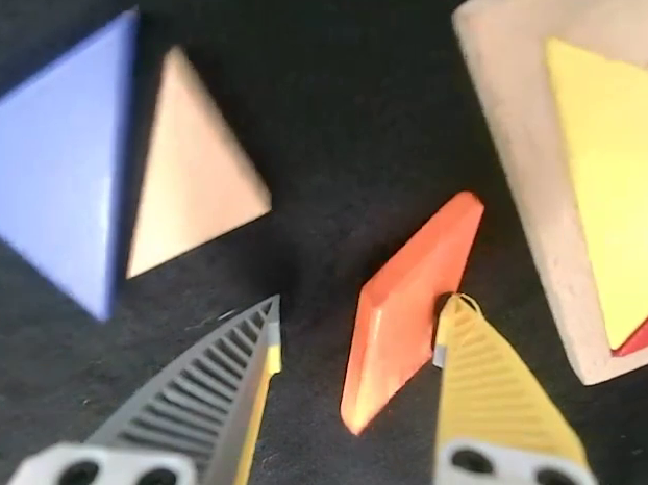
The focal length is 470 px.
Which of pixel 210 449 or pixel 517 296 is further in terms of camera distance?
pixel 517 296

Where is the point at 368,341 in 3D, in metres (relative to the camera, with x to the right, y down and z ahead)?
(0.010, 0.023, 0.112)

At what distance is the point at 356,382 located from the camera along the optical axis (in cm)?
12.4

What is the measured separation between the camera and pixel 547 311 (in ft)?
0.431

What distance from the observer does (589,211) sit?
0.106 m

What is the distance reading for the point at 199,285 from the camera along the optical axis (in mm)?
109

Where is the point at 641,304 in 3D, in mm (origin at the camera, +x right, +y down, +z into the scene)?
(82, 16, 126)

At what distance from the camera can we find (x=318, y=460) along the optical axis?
0.162 m

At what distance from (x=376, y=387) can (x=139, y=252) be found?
2.74 inches

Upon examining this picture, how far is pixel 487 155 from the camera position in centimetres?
9.9

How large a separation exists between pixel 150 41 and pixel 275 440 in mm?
122

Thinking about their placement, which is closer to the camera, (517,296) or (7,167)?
(7,167)

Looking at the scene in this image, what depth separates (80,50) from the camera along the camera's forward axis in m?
0.072

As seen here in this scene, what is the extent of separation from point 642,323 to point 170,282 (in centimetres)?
12.4

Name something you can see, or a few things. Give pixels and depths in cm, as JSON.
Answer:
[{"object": "pale wooden triangle", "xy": [188, 171], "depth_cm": 8.6}, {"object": "blue triangle", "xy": [61, 150], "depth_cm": 8.0}]

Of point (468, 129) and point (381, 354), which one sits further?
point (381, 354)

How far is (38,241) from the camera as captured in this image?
0.294 ft

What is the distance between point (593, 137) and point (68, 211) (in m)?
0.102
